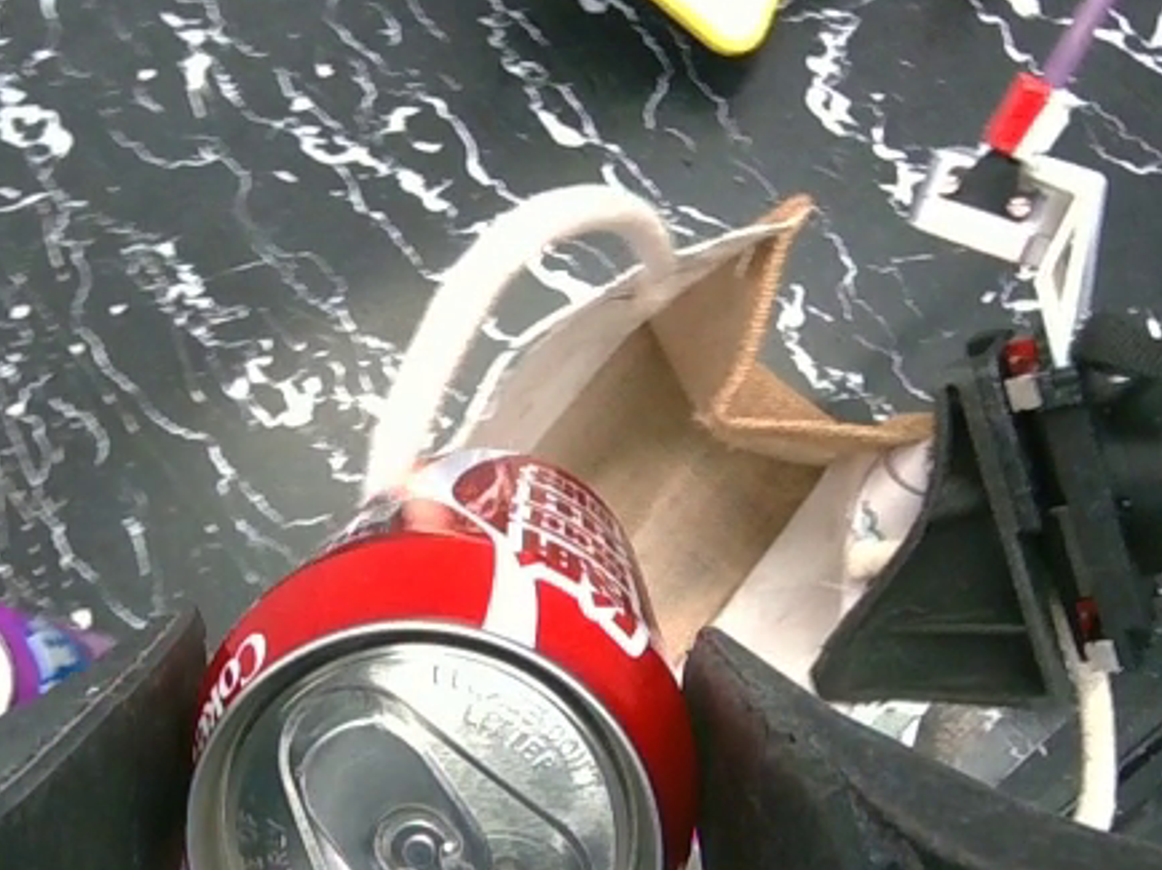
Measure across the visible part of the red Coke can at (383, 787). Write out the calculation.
True span ~ 6.1 cm
Opposite edges: (188, 853), (678, 689)
Apparent span = sqrt((678 - 188)**2 + (853 - 689)**2) = 517 px
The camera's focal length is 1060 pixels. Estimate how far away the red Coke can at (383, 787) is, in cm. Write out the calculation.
Distance = focal length * true span / apparent span = 1060 * 6.1 / 517 = 12.5 cm
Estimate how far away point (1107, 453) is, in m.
0.283
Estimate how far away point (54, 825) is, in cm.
8.8
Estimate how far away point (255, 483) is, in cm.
47.1
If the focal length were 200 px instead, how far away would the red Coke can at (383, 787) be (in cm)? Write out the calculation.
Distance = focal length * true span / apparent span = 200 * 6.1 / 517 = 2.4 cm
